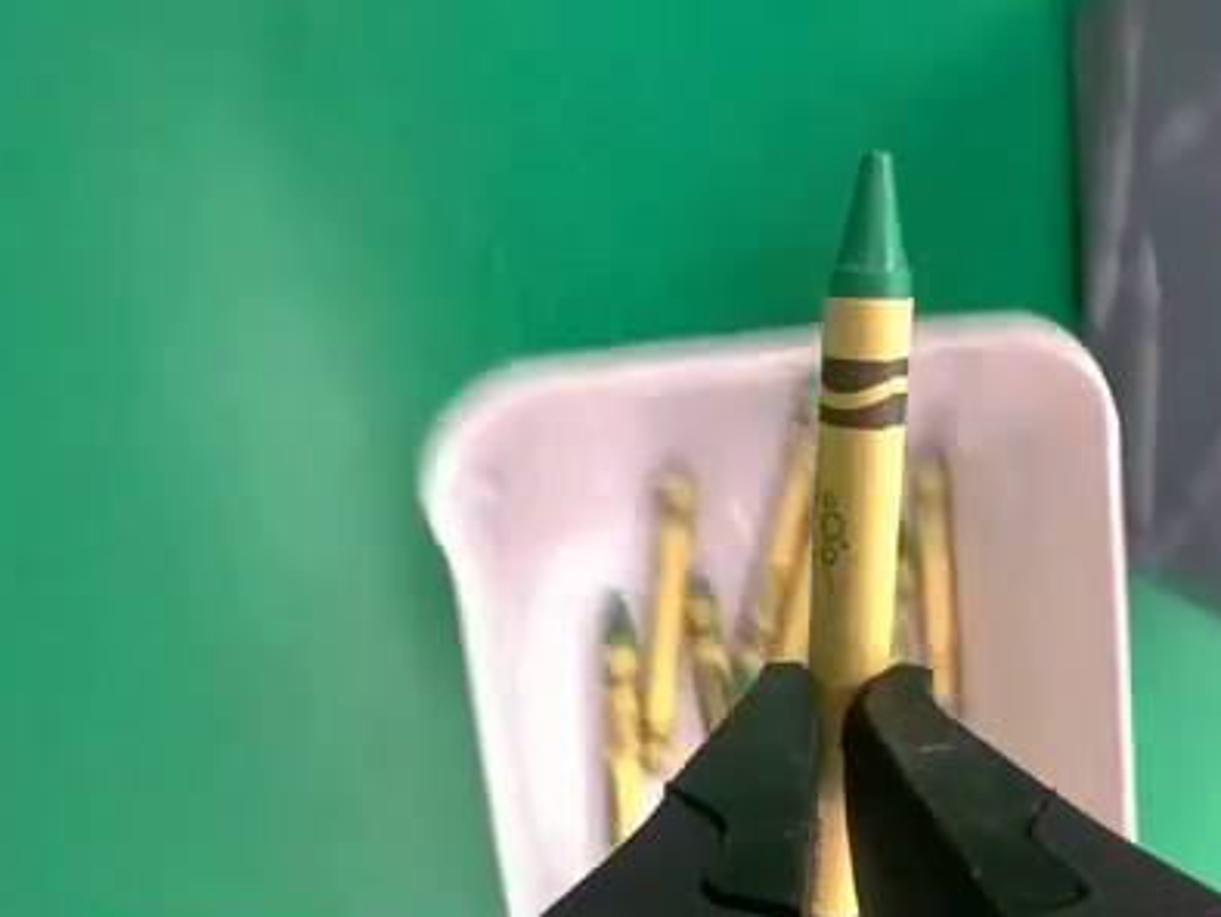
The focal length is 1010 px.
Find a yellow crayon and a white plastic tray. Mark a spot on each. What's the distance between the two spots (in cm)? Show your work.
Yellow crayon: pixel (674, 491), depth ≈ 26.3 cm
White plastic tray: pixel (1030, 583), depth ≈ 23.9 cm
Difference across the image ≈ 9.0 cm
Depth difference = 26.3 - 23.9 = 2.4 cm
Total distance = sqrt(difference across the image^2 + depth difference^2) = sqrt(9.0^2 + 2.4^2) = 9.3 cm
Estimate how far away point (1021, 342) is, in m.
0.197
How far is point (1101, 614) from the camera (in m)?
0.214
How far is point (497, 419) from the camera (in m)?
0.182
